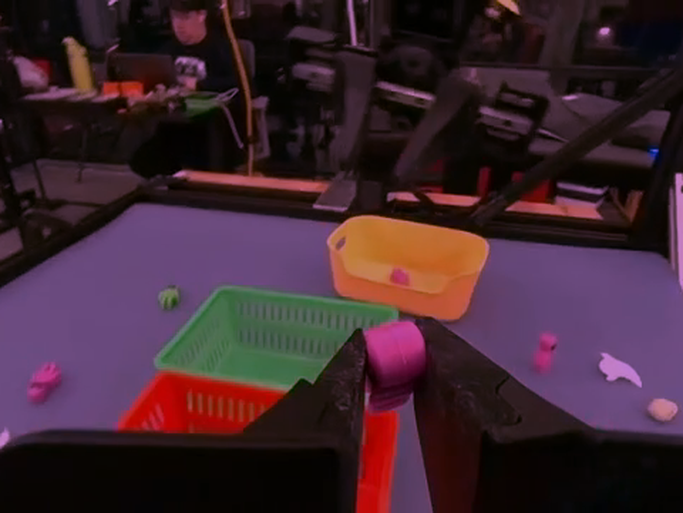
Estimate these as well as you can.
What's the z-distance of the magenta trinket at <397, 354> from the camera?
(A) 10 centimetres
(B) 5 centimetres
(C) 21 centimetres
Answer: (A) 10 centimetres
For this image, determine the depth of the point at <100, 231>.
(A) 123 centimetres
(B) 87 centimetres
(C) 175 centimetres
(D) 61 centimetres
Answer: (D) 61 centimetres
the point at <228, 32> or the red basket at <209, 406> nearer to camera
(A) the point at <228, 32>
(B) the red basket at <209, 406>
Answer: (B) the red basket at <209, 406>
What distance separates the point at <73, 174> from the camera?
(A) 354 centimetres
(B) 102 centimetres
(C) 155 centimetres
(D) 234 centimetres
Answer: (A) 354 centimetres
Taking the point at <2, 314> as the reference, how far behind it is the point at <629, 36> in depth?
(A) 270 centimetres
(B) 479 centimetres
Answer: (A) 270 centimetres
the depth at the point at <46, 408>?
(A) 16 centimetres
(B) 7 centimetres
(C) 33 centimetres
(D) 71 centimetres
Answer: (C) 33 centimetres
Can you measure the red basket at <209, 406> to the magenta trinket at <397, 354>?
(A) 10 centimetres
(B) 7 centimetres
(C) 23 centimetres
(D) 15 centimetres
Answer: (C) 23 centimetres
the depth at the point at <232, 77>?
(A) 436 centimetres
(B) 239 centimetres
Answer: (B) 239 centimetres
